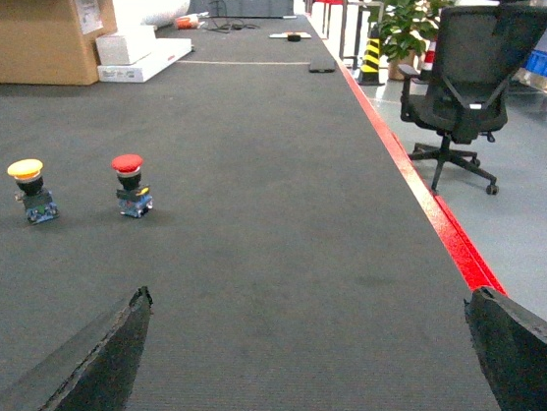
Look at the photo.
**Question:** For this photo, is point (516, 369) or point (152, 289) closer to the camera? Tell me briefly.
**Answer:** Of point (516, 369) and point (152, 289), the lower depth value goes to point (516, 369).

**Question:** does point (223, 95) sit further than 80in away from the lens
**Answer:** no

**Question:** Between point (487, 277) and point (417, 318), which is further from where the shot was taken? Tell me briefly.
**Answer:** Depth comparison of point (417, 318) and point (487, 277): the farther is point (487, 277).

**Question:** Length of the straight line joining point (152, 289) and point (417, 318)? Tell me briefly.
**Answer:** Going straight from point (152, 289) to point (417, 318) covers 10.6in.

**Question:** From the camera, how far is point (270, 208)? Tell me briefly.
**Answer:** Along the camera's viewing axis, point (270, 208) is 22.1in out.

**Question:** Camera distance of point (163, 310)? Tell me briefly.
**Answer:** Along the camera's viewing axis, point (163, 310) is 15.2in out.

